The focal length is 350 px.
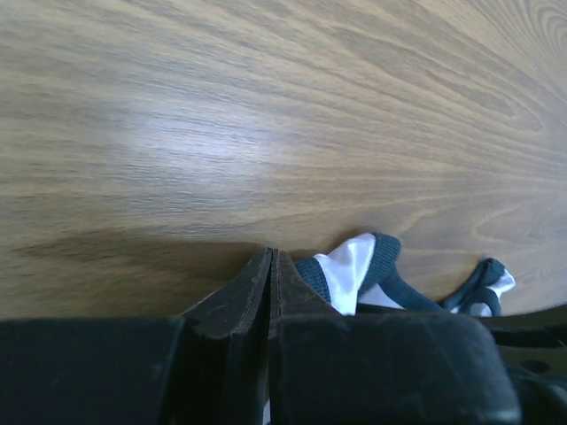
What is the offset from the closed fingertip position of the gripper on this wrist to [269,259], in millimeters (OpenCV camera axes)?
(0, 0, -15)

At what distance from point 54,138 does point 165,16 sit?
5.0 centimetres

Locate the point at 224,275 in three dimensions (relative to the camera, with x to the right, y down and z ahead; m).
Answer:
(-0.025, 0.024, 0.143)

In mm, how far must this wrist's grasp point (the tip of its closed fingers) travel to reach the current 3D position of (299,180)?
35

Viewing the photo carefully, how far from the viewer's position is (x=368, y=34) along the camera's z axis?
0.522 ft

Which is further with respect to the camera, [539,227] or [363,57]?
[539,227]

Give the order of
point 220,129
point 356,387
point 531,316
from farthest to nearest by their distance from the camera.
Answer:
point 531,316, point 220,129, point 356,387

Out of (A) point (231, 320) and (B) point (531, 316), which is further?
(B) point (531, 316)

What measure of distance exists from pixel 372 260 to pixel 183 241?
100 millimetres

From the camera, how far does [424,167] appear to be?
0.703ft

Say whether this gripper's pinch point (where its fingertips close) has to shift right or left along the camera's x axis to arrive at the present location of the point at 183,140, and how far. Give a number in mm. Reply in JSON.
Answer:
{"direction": "left", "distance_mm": 29}

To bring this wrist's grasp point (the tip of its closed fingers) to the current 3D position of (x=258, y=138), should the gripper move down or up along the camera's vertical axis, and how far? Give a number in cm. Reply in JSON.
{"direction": "up", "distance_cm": 4.7}

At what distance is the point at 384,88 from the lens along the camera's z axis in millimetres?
174

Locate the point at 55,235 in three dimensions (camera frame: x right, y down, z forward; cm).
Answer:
(-6.9, 0.6, 10.3)

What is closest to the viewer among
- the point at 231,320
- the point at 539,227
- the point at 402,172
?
the point at 231,320

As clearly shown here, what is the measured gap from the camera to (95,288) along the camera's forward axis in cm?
11.3

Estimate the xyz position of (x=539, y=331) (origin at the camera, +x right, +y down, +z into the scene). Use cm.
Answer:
(11.0, 4.9, 14.8)

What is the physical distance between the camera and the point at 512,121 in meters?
0.277

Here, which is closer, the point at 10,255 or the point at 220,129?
the point at 10,255

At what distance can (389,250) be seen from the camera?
0.191 m

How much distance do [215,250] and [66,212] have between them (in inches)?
2.10

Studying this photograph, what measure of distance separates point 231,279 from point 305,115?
0.261 ft

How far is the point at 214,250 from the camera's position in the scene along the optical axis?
137 mm

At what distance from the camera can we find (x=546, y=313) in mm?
157

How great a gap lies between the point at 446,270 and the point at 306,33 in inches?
8.17

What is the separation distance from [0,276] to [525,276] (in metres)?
0.472

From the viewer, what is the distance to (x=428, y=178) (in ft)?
0.720
